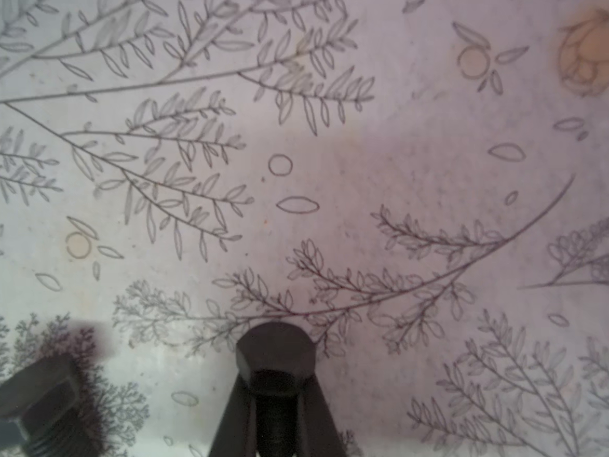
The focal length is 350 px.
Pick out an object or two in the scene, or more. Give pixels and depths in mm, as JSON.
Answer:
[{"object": "black screw", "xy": [273, 365], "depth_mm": 82}, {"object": "mat", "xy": [325, 131], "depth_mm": 92}]

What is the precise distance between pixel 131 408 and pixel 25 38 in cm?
10.4

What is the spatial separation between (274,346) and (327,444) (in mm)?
23

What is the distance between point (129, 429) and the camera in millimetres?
109

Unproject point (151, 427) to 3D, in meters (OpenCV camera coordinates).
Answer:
(-0.046, 0.055, 0.108)

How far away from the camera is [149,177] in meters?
0.094

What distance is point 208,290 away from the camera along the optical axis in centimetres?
10.0

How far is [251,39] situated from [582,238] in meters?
0.100

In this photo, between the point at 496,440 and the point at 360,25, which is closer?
the point at 360,25

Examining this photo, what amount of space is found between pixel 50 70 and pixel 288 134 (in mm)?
68

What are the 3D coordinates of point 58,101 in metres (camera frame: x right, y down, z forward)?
(-0.069, -0.033, 0.090)

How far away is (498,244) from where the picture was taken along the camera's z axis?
0.099m

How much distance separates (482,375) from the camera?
10.6 cm

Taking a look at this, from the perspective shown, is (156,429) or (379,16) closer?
(379,16)

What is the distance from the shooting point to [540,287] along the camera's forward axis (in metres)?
0.101

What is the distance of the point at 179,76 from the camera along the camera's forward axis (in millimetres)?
89

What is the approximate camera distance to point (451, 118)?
0.092 m
